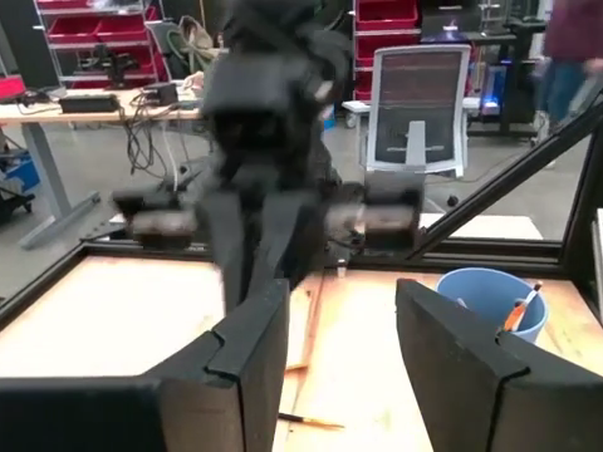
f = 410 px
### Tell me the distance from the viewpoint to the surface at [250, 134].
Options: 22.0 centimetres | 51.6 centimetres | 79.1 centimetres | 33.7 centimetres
22.0 centimetres

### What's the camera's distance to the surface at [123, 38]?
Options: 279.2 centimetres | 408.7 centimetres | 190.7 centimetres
408.7 centimetres

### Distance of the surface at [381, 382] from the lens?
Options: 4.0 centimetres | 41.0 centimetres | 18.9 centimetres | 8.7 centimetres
41.0 centimetres

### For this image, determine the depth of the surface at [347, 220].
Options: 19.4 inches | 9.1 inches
9.1 inches

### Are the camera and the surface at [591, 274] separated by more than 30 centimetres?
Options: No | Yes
Yes

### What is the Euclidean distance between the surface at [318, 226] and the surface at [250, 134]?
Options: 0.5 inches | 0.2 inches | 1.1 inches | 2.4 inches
2.4 inches

